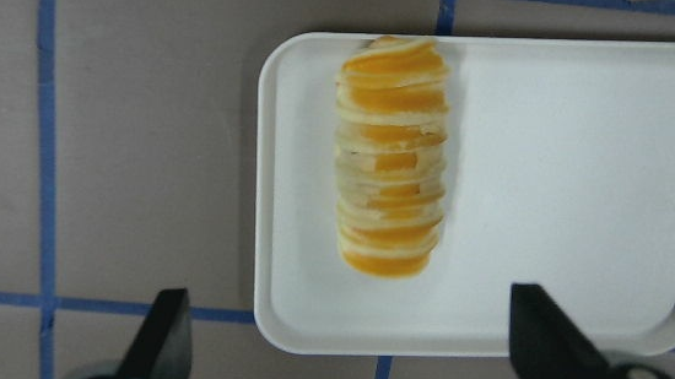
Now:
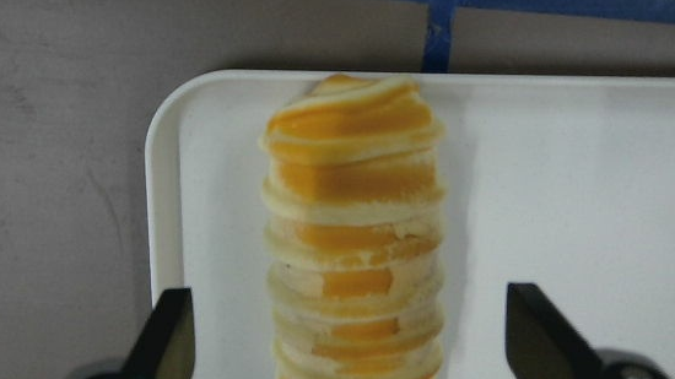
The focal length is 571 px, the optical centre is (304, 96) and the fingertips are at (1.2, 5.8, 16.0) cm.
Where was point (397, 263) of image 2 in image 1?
[420, 149]
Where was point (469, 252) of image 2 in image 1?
[460, 150]
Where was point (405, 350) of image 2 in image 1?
[423, 203]
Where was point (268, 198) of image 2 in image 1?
[341, 111]
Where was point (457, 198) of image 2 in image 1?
[454, 115]
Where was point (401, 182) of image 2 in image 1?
[425, 100]
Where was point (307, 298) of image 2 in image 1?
[365, 172]
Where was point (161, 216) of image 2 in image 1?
[266, 126]
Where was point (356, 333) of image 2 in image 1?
[394, 192]
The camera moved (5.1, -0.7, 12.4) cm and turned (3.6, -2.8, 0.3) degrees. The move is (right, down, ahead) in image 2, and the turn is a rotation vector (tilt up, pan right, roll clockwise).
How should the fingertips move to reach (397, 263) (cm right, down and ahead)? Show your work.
Match in image 1: (420, 149)
Lens distortion: small
Corrected for the turn = (420, 149) rotated by (-3.6, 2.8, -0.3) degrees = (451, 186)
Disparity in y = 186 - 263 = -77 px
Pixels from centre = 186 - 96 = 90 px
Depth = (focal length * move down - pixels from centre * move ahead) / disparity = (571 * (-0.7) - 90 * 12.4) / (-77) = (-399.7 - 1116) / (-77) = -1515.7 / (-77) = 19.7 cm
Right of the camera = (x - centre x) * depth / focal length = (397 - 304) * 19.7 / 571 = 3.2 cm
Down from the camera = (y - centre y) * depth / focal length = (263 - 96) * 19.7 / 571 = 5.8 cm
Offset = (right, down, depth) - fingertips = (3.2, 5.8, 19.7) - (1.2, 5.8, 16.0) = (2.0, 0.0, 3.7) cm
Between the fingers? no
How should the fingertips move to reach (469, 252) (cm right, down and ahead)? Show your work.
Match in image 1: (460, 150)
Lens distortion: small
Corrected for the turn = (460, 150) rotated by (-3.6, 2.8, -0.3) degrees = (492, 187)
Disparity in y = 187 - 252 = -65 px
Pixels from centre = 187 - 96 = 91 px
Depth = (focal length * move down - pixels from centre * move ahead) / disparity = (571 * (-0.7) - 91 * 12.4) / (-65) = (-399.7 - 1128.4) / (-65) = -1528.1 / (-65) = 23.5 cm
Right of the camera = (x - centre x) * depth / focal length = (469 - 304) * 23.5 / 571 = 6.8 cm
Down from the camera = (y - centre y) * depth / focal length = (252 - 96) * 23.5 / 571 = 6.4 cm
Offset = (right, down, depth) - fingertips = (6.8, 6.4, 23.5) - (1.2, 5.8, 16.0) = (5.6, 0.6, 7.5) cm
Between the fingers? no
